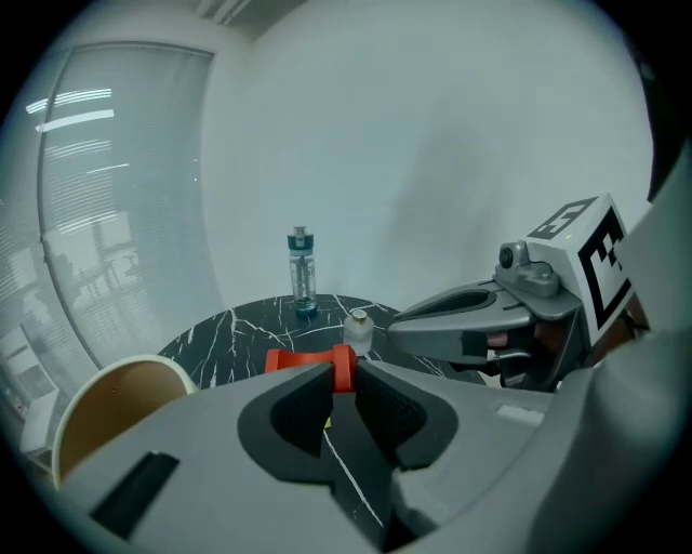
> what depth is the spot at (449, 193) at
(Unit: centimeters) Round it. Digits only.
42
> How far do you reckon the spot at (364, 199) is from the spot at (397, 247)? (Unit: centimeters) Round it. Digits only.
21
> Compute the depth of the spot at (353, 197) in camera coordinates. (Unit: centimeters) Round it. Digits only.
58
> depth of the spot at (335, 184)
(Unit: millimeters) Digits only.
590
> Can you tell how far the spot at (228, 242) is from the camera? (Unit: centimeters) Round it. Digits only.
100
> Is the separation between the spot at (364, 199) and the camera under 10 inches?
No
